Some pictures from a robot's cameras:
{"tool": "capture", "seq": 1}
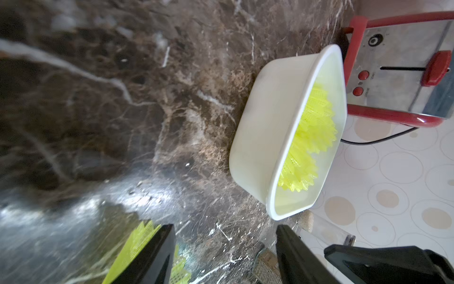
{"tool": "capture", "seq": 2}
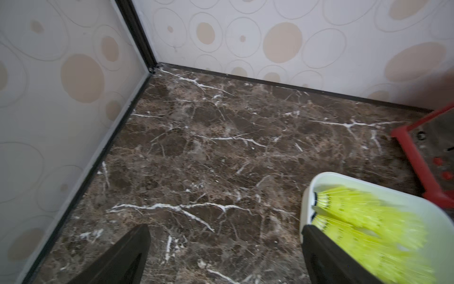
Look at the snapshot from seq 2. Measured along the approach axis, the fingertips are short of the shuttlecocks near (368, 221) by 0.14 m.
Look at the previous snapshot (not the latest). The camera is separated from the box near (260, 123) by 0.14 m.
